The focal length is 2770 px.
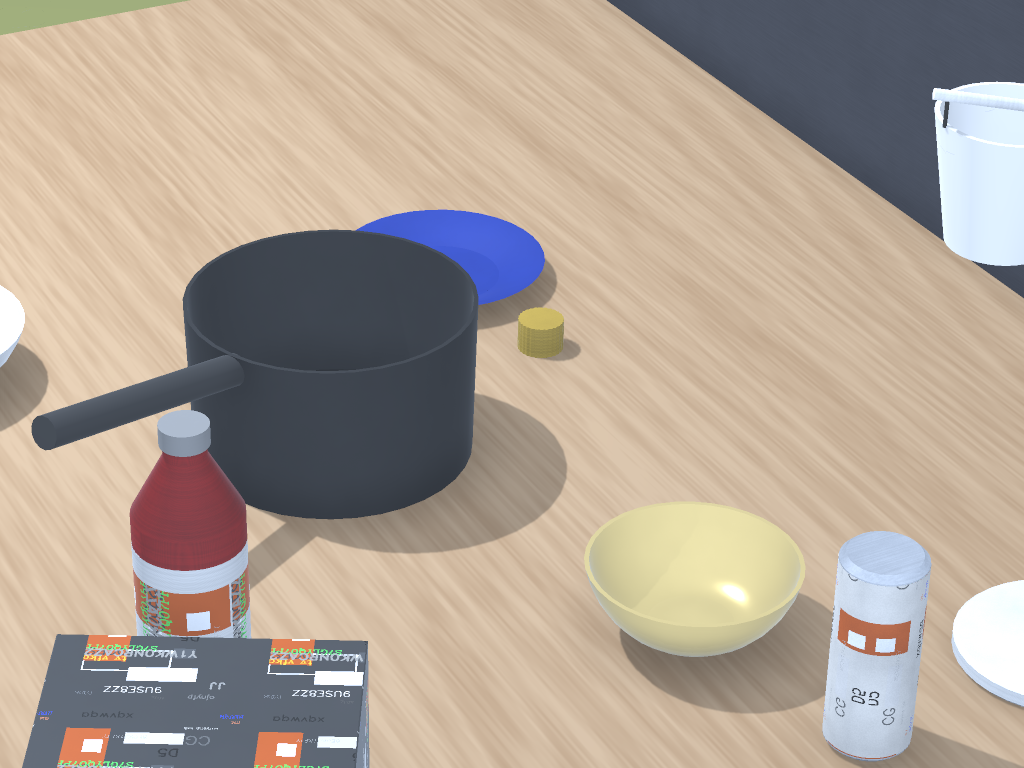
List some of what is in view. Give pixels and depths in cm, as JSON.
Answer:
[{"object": "bowl", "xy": [694, 576], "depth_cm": 178.4}, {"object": "cap", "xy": [540, 332], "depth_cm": 202.8}]

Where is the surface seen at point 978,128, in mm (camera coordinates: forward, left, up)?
(1602, -270, 148)

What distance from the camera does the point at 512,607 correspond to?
1.767 meters

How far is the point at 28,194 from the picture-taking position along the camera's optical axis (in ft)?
7.384

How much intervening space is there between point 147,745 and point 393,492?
399mm

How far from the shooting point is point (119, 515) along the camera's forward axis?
6.071ft

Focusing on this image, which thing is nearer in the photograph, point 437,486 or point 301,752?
point 301,752

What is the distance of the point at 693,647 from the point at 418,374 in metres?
0.272

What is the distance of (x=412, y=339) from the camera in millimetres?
1982

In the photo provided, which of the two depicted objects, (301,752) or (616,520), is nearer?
(301,752)

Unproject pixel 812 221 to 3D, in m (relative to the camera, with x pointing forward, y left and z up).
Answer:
(2.234, -0.242, 0.131)

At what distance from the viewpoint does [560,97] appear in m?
2.428

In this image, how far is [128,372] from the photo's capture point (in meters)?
2.011

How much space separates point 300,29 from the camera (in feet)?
8.350

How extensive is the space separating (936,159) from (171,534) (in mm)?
849

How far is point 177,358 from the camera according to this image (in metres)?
2.029

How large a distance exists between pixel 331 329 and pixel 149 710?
0.530 metres

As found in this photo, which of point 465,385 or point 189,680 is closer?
point 189,680
